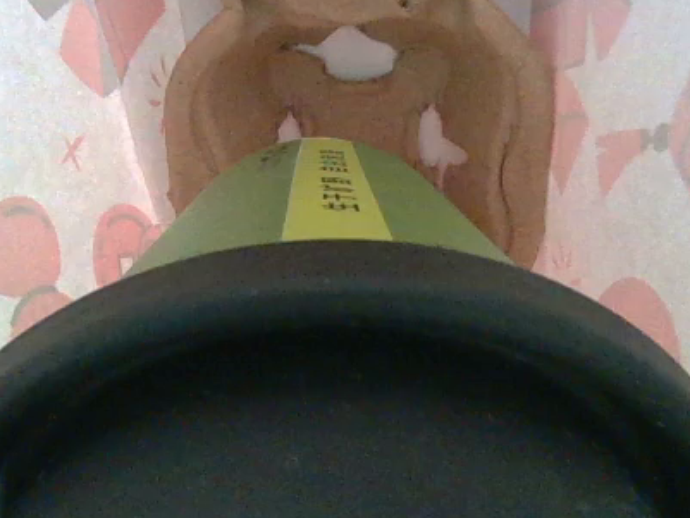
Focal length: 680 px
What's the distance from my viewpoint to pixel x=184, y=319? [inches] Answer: About 2.1 in from the camera.
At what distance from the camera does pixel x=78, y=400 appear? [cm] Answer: About 6.0 cm from the camera.
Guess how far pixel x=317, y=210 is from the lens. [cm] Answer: Pixel x=317, y=210 sits about 8.8 cm away.
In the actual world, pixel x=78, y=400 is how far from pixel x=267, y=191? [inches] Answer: My estimate is 1.9 in.
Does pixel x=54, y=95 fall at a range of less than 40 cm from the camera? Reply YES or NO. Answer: YES.
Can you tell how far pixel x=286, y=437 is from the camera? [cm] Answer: About 5.0 cm from the camera.
